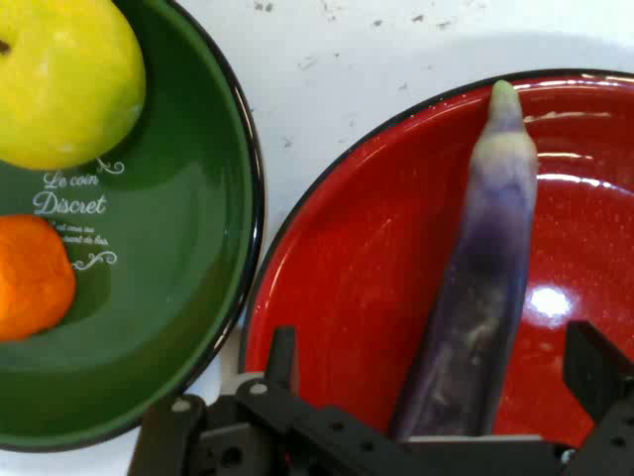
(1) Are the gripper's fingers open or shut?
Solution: Open
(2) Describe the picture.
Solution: A black gripper is over a red dish holding a long purple eggplant, beside a green dish with a yellow-green item and an orange item, on a white surface.
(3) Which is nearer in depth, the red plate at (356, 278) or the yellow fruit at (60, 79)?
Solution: the yellow fruit
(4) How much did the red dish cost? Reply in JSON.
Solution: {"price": null, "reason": "can't tell from the photo"}
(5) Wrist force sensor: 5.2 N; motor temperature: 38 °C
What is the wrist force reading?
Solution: 5.2 N
